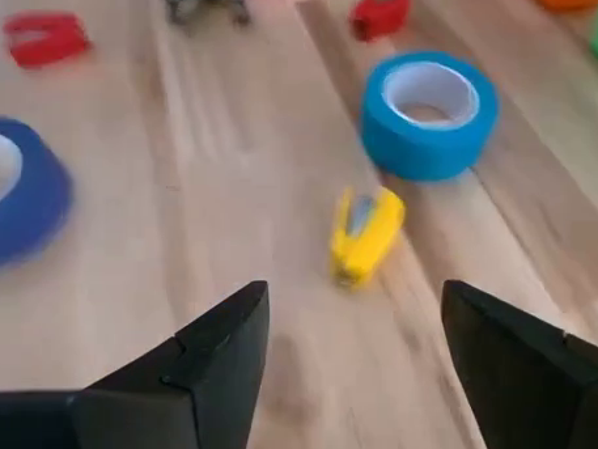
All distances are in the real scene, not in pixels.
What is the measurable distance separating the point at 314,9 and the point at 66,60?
0.150m

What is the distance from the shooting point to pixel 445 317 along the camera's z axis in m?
0.101

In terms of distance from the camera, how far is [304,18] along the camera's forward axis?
26.3 cm

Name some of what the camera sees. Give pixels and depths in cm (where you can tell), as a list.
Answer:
- small yellow stapler (365, 233): 16.0 cm
- light blue tape (428, 115)

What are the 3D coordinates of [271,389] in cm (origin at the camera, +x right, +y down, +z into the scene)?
(-0.9, 5.8, 14.9)

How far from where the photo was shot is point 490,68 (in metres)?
0.235

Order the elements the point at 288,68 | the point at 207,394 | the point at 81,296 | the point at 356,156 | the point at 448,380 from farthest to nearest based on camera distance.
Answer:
the point at 288,68 → the point at 356,156 → the point at 81,296 → the point at 448,380 → the point at 207,394

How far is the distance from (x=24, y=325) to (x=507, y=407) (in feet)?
0.551

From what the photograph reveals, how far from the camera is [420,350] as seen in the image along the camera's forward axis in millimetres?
154

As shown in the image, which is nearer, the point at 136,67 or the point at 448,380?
the point at 448,380

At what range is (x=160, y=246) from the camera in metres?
0.181

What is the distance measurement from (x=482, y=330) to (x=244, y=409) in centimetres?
5.0

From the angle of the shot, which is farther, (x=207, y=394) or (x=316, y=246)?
(x=316, y=246)

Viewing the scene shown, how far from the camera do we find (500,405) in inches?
3.03

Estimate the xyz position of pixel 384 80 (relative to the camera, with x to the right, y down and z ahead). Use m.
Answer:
(0.040, -0.067, 0.194)

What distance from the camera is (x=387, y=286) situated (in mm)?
168

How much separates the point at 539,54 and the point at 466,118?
10.4 centimetres

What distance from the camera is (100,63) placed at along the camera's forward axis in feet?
0.804
